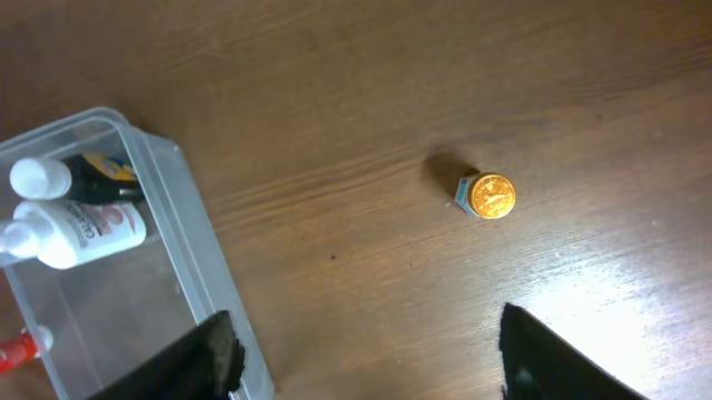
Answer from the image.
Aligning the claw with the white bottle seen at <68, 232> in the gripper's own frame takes 22.4 centimetres left and 6.9 centimetres down.
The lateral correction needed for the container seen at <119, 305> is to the left.
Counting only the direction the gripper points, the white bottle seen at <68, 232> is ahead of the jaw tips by 17.0 centimetres.
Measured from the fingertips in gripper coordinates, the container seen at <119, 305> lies 25.1 centimetres left, 19.1 centimetres down and 22.7 centimetres forward.
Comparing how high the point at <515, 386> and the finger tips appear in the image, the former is lower.
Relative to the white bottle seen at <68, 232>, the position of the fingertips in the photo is lower.
